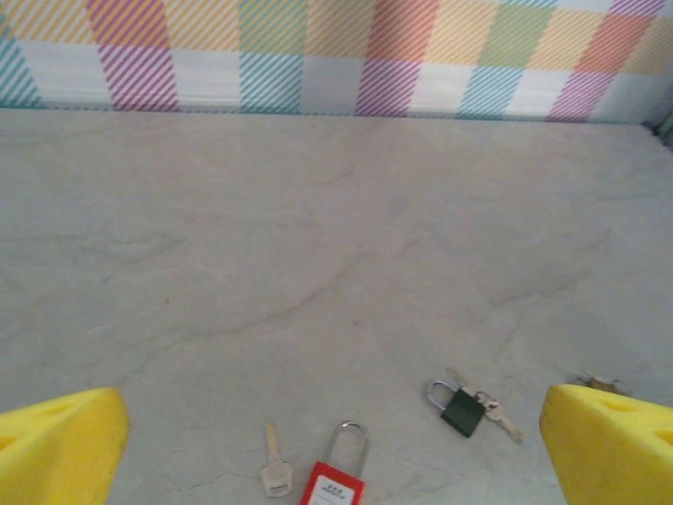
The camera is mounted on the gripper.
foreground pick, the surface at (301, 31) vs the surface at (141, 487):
surface at (141, 487)
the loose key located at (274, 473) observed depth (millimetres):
307
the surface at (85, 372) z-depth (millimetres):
335
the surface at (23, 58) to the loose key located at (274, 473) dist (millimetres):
570
